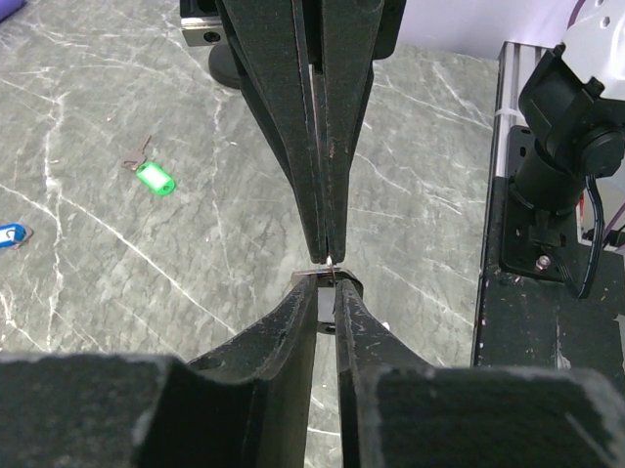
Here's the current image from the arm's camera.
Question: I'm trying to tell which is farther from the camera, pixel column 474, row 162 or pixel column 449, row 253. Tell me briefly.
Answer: Pixel column 474, row 162 is farther.

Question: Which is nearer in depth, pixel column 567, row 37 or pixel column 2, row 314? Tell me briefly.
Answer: Pixel column 567, row 37 is in front.

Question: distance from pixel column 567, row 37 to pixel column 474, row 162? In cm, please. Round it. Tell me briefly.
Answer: That's roughly 17cm.

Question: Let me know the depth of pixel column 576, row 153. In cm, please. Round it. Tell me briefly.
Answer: Maybe 31cm.

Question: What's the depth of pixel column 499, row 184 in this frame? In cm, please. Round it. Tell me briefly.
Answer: 43cm.

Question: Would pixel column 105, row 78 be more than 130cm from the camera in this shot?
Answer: no

